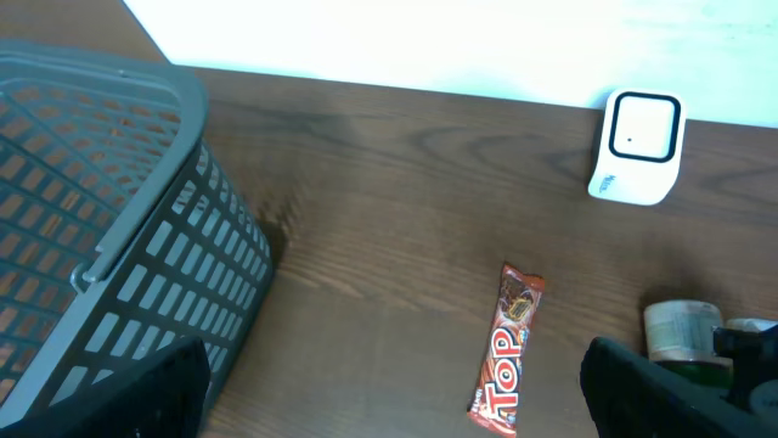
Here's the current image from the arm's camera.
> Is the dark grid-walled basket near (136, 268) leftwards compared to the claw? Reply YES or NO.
YES
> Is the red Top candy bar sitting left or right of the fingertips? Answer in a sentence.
With the gripper as reference, the red Top candy bar sits to the right.
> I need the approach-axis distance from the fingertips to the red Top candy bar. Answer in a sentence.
The approach-axis offset between the TCP and the red Top candy bar is 21.7 centimeters.
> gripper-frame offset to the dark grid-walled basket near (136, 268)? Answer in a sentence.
Measured from the fingertips in the end effector's frame, the dark grid-walled basket near (136, 268) lies 18.0 centimeters left, 8.1 centimeters down and 16.3 centimeters forward.
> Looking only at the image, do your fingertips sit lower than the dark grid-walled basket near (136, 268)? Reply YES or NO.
YES.
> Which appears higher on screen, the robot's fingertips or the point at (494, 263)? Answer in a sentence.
In the photo, the point at (494, 263) appears higher than the robot's fingertips.
